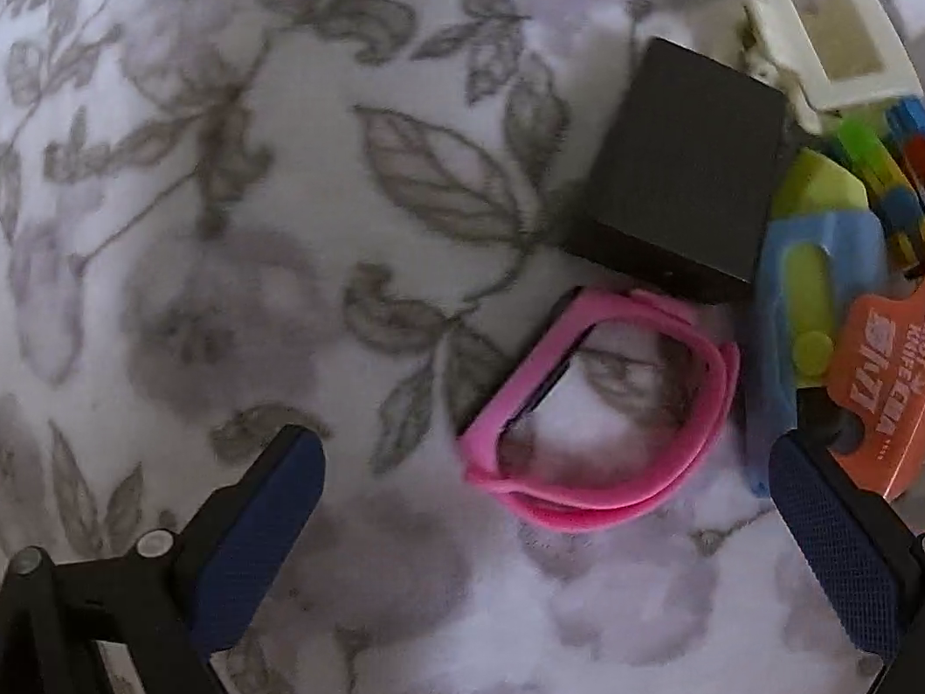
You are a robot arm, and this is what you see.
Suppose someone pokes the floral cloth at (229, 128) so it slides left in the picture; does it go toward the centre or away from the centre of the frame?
Away from the centre.
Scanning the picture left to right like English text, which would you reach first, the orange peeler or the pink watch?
The pink watch.
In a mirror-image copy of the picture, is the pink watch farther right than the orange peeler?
Yes.
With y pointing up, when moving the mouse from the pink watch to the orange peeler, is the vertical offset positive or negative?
Positive.
